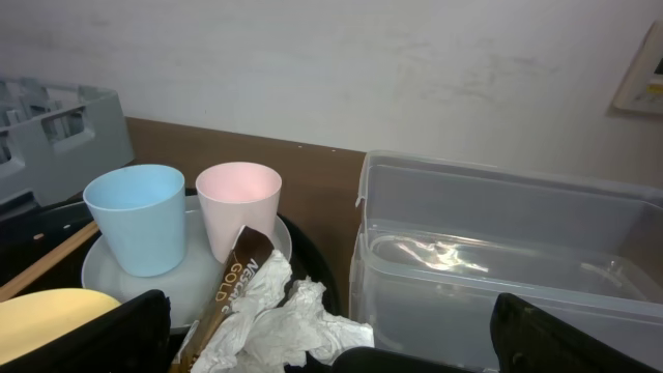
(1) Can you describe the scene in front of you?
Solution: A blue cup and a pink cup stand near a grey plate, with a crumpled white tissue and a brown Nescafé Gold packet in front of them. A clear, empty plastic container is on the right and a grey plastic basket is at the far left. Behind everything is a plain pale wall, and dark gripper fingers show at the bottom edge.
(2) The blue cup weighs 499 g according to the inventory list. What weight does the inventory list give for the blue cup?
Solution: The inventory list gives the blue cup's weight as 499 g.
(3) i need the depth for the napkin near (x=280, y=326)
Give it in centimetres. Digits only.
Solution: 22.5
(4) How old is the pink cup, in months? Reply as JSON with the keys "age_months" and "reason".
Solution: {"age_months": null, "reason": "The cup's age can't be told from the photo."}
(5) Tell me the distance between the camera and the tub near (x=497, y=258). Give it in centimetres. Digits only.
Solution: 38.7
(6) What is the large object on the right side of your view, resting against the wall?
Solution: A clear plastic container
